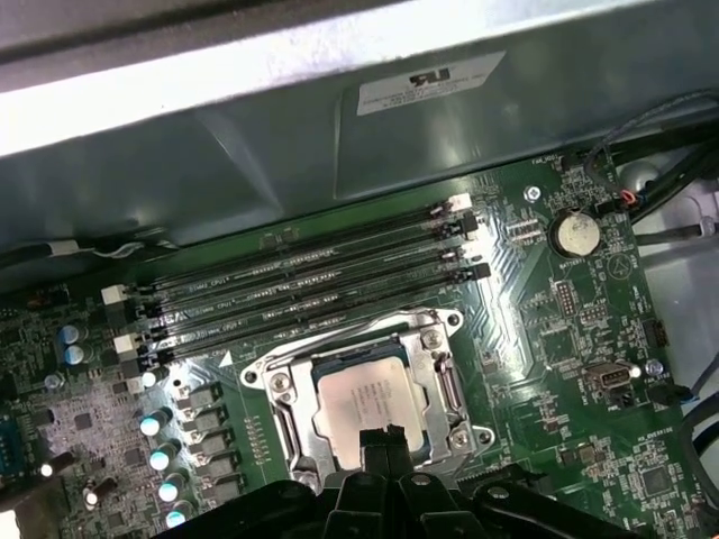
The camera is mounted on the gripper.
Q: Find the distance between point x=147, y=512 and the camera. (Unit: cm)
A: Estimated at 19 centimetres.
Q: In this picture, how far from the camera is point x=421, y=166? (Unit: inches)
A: Approximately 7 inches.
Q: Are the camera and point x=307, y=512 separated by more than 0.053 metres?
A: Yep.
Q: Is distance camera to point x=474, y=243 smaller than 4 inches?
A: Nope.
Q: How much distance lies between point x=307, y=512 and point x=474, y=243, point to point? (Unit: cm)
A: Around 13 centimetres, point to point.
